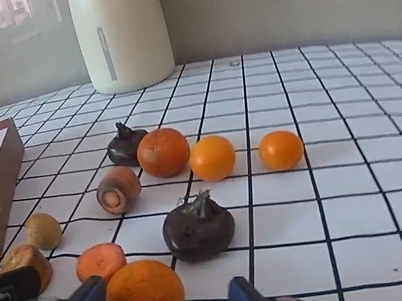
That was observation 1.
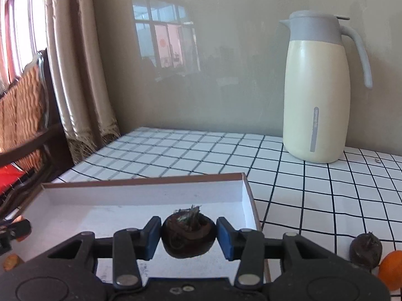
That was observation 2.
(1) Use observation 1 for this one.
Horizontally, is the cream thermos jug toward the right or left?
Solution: left
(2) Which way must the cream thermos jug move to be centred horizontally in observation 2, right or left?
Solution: left
